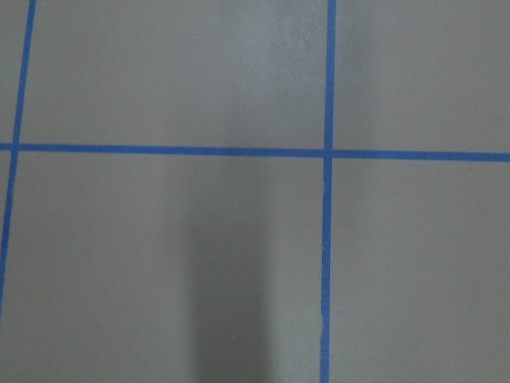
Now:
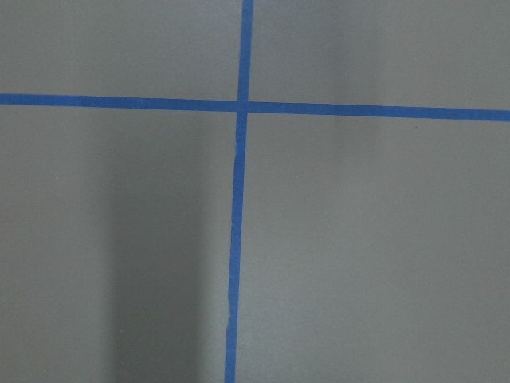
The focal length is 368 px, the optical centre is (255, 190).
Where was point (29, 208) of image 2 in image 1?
[162, 233]
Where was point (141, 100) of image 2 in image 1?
[250, 150]
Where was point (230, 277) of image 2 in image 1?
[320, 291]
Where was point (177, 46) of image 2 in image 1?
[278, 110]
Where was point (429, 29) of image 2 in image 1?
[477, 92]
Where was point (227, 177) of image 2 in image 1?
[317, 209]
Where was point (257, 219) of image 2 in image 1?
[342, 243]
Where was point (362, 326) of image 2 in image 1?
[435, 338]
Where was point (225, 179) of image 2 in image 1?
[315, 210]
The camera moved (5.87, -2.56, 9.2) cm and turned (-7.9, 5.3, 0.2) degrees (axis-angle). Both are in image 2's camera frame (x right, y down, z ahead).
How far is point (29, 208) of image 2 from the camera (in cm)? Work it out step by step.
Match in image 1: (162, 233)
Lens distortion: small
Without the rotation = (162, 233) rotated by (7.9, -5.3, -0.2) degrees = (126, 183)
Shift in x = 126 − 29 = 97 px
Pixels from centre = 126 − 255 = -129 px
Depth = (focal length × move right − pixels from centre × move ahead) ÷ shift = (368 × 5.87 − (-129) × 9.2) ÷ 97 = (2160.16 − (-1186.8)) ÷ 97 = 3346.96 ÷ 97 = 34.5 cm
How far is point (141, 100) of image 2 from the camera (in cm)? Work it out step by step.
Match in image 1: (250, 150)
Lens distortion: small
Without the rotation = (250, 150) rotated by (7.9, -5.3, -0.2) degrees = (215, 97)
Shift in x = 215 − 141 = 74 px
Pixels from centre = 215 − 255 = -40 px
Depth = (focal length × move right − pixels from centre × move ahead) ÷ shift = (368 × 5.87 − (-40) × 9.2) ÷ 74 = (2160.16 − (-368)) ÷ 74 = 2528.16 ÷ 74 = 34.2 cm
